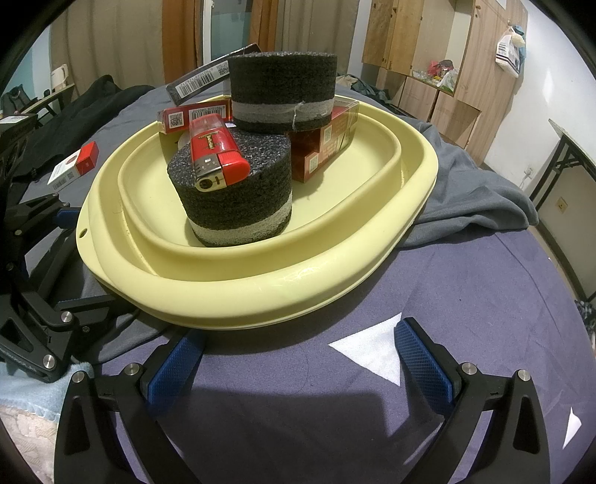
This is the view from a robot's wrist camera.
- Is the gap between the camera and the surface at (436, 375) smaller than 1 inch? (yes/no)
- No.
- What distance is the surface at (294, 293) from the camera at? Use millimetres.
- 68 millimetres.
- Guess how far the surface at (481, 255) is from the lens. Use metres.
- 0.134 metres.
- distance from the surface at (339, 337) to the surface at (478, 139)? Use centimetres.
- 173.7 centimetres.
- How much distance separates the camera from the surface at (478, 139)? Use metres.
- 1.086 metres.
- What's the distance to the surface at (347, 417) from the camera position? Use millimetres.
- 79 millimetres.
